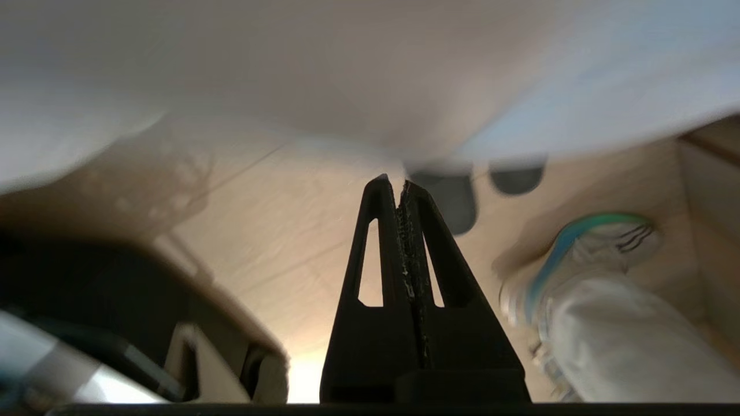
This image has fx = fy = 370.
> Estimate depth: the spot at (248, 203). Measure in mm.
637 mm
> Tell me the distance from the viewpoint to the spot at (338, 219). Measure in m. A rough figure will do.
0.65 m
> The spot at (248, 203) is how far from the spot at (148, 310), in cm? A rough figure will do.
23 cm
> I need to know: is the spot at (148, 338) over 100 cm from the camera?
Nope
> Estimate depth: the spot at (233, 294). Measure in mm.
746 mm
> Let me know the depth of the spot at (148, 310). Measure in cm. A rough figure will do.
58 cm
